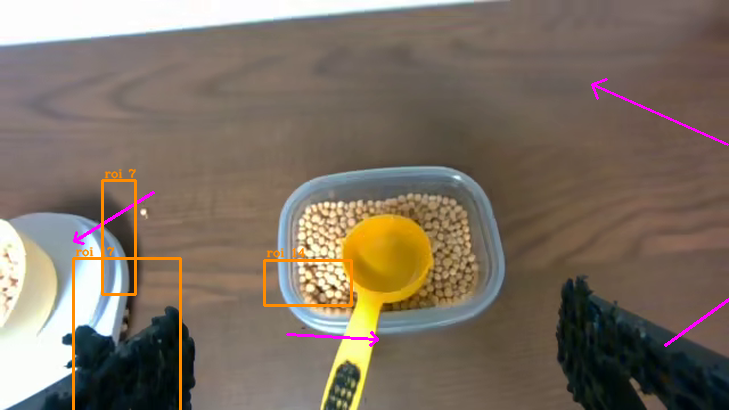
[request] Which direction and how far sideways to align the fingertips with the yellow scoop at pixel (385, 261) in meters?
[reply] right 0.017 meters
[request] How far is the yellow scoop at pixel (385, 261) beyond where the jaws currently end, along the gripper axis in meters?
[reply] roughly 0.159 meters
